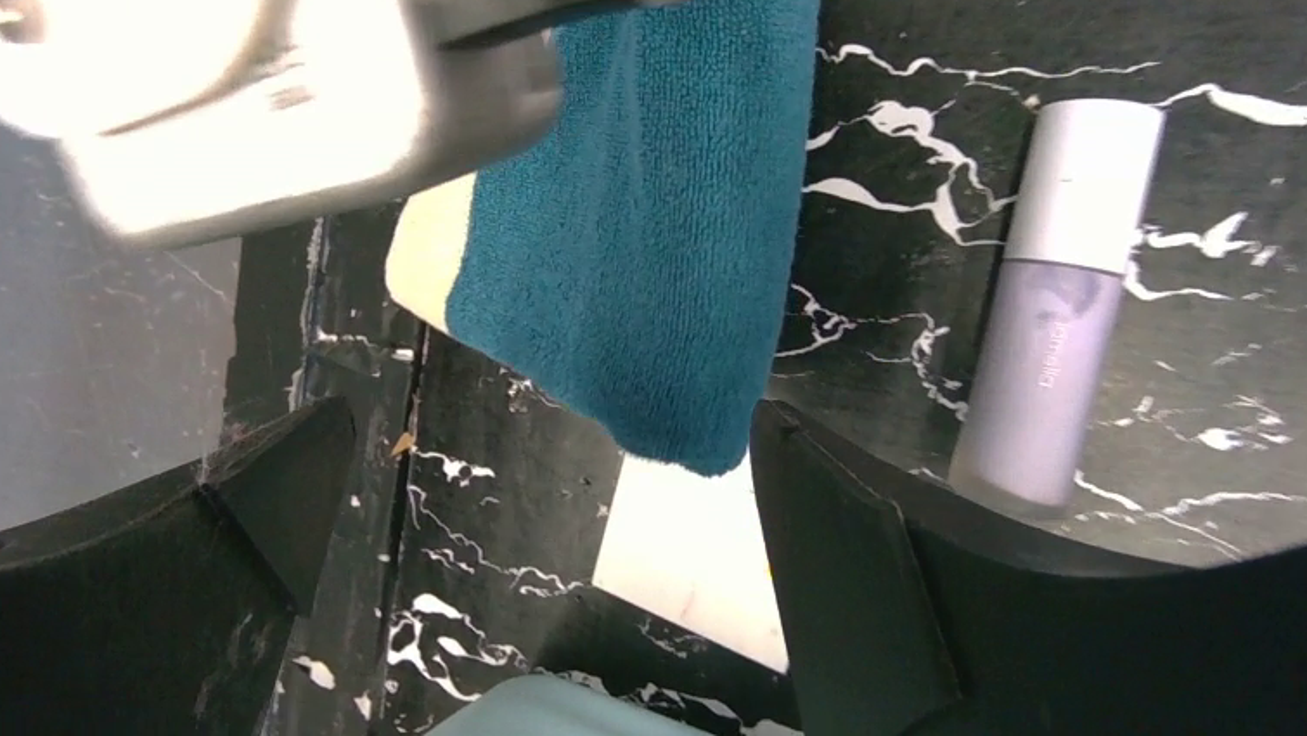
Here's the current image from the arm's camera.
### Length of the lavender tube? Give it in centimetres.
Estimated 11.1 centimetres.

